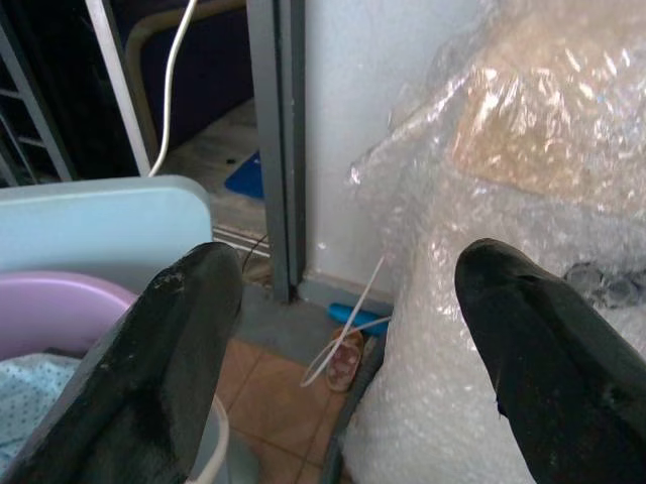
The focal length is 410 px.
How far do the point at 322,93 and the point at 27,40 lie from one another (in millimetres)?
694

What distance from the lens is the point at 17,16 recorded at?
86.7cm

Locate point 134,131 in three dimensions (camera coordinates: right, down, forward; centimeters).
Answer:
(-44.4, -25.5, 95.0)

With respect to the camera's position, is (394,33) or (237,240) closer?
(394,33)

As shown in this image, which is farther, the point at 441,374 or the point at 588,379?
the point at 441,374

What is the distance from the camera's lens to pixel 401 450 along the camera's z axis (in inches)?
10.31

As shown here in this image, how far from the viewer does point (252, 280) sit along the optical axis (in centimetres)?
97.7

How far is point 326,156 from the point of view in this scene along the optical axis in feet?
2.55

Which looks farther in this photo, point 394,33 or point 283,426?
point 283,426

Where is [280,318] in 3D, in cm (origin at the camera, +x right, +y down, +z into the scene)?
(-10.3, 17.2, 92.2)

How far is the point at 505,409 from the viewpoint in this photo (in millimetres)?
82

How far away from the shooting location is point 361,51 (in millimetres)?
632

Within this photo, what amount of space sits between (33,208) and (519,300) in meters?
0.33

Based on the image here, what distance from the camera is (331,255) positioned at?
2.931 feet

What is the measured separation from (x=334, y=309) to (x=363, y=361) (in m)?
0.13

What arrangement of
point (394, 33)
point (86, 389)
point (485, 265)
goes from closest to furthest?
point (86, 389), point (485, 265), point (394, 33)

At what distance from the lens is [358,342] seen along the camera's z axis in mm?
869

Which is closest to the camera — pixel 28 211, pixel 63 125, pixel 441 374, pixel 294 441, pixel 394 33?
pixel 441 374

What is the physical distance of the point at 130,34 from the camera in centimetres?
101.3

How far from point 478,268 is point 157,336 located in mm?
68

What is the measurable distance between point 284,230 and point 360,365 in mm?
321

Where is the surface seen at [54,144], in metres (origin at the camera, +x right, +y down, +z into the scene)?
(-0.653, -0.233, 0.981)

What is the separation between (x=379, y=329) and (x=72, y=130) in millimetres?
896
